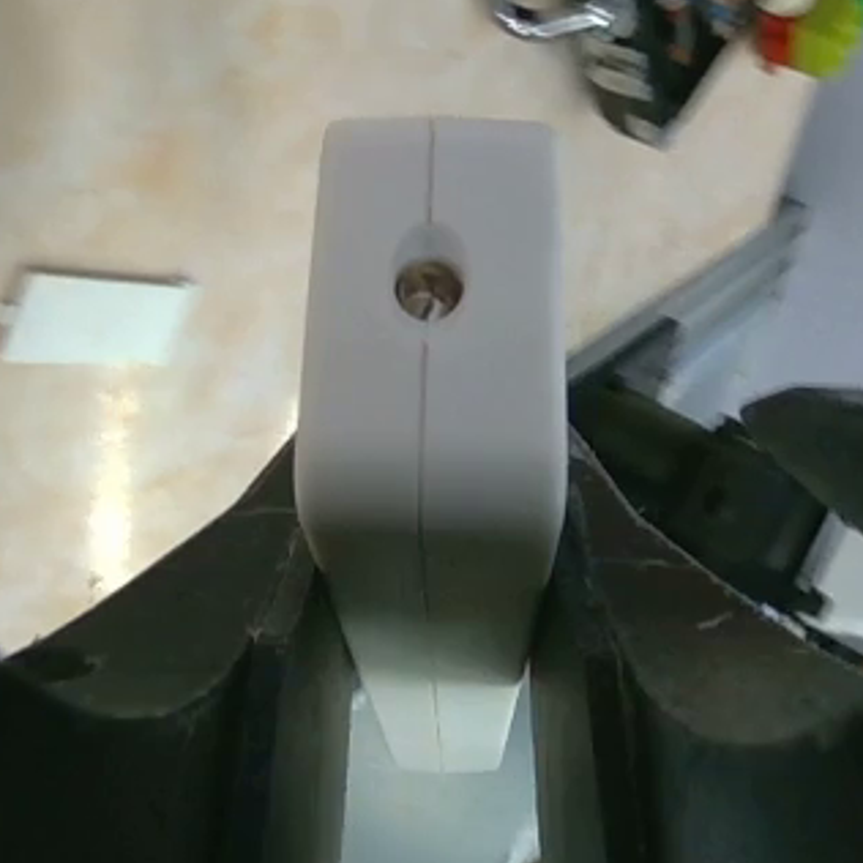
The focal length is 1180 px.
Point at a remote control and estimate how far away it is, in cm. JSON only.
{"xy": [435, 378], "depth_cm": 9.3}
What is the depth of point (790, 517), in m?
0.553
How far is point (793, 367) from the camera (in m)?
0.918
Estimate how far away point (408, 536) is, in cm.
9.5
